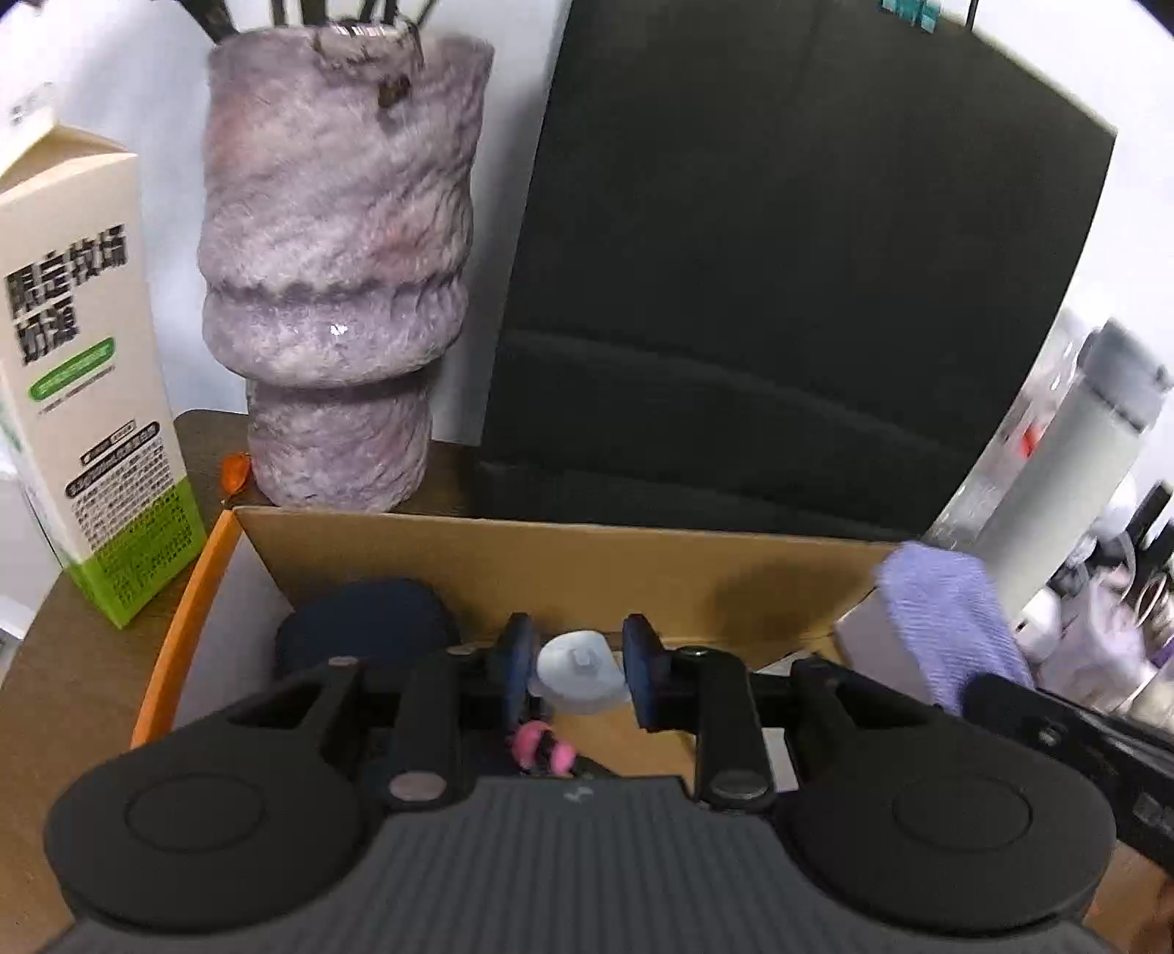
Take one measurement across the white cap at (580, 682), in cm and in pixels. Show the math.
Actual size ~ 2.2 cm
Edge pixels: (566, 633), (590, 714)
Apparent size = sqrt((590 - 566)**2 + (714 - 633)**2) = 84 px
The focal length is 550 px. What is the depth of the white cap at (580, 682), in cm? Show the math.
Depth = focal length * actual size / apparent size = 550 * 2.2 / 84 = 14.4 cm
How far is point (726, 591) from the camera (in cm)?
24.1
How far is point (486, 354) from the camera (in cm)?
31.5
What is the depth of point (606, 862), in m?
0.047
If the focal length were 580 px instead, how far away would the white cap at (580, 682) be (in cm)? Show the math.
Depth = focal length * actual size / apparent size = 580 * 2.2 / 84 = 15.2 cm
